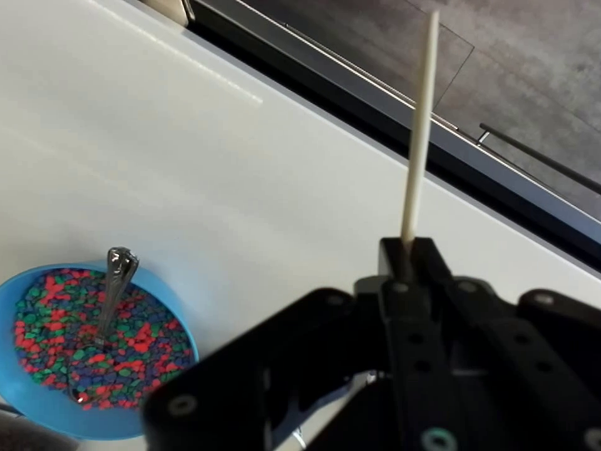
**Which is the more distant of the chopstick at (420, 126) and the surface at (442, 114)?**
The surface at (442, 114)

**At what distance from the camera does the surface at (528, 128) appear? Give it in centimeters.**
120.5 cm

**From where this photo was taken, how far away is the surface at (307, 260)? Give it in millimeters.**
417 mm

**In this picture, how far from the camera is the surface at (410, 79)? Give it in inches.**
46.5 in

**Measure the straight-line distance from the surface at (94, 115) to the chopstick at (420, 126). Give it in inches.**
12.1 in

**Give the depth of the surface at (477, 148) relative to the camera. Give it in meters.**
0.425 m

